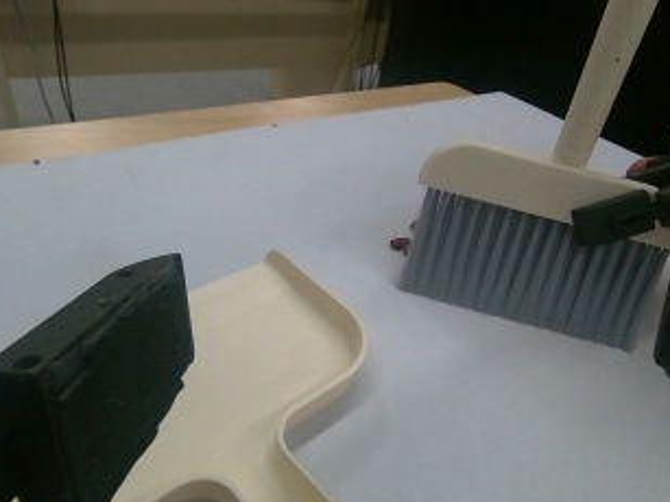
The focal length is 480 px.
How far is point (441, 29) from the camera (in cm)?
137.7
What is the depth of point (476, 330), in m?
0.280
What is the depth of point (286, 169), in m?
0.397
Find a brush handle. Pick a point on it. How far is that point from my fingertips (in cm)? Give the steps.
Where the fingertips would meet: at (415, 270), depth ~ 11.2 cm
Brush handle: at (618, 22), depth ~ 23.3 cm
Ahead = object depth - fingertip depth = 23.3 - 11.2 = 12.1 cm
Right of the fingertips ~ 11.2 cm
Down from the fingertips ~ -12.1 cm
Straight-line distance = sqrt(ahead**2 + right**2 + down**2) = sqrt(12.1**2 + 11.2**2 + (-12.1)**2) = 20.5 cm
